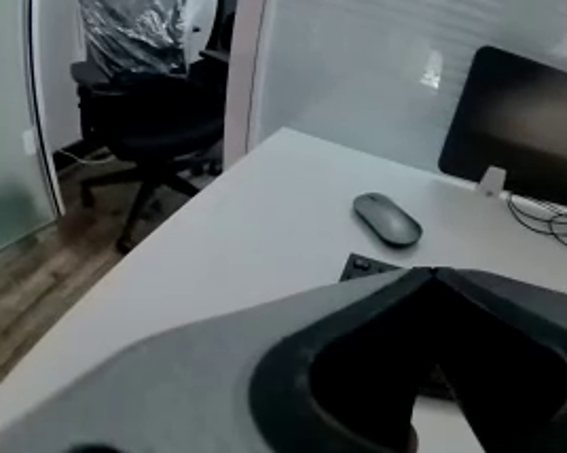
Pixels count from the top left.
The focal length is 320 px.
distance the surface at (320,24) and the surface at (221,26)
A. 152.2cm
B. 71.9cm
C. 34.0cm
Answer: A.
Which is the closer of the two, the surface at (174,314) or the surface at (136,68)?
A. the surface at (136,68)
B. the surface at (174,314)
Answer: B.
The surface at (147,60) is how far from the camera?
A. 64.5cm
B. 130.5cm
Answer: B.
Camera distance of the surface at (233,138)?
A. 21.4cm
B. 69.0cm
C. 11.9cm
D. 38.4cm
Answer: B.
What's the camera depth reading for the surface at (320,24)?
A. 27.5cm
B. 49.2cm
C. 88.1cm
D. 15.4cm
Answer: B.
Judging by depth only, is the surface at (221,26) nearer to the viewer than the surface at (320,22)?
A. Yes
B. No
Answer: B.
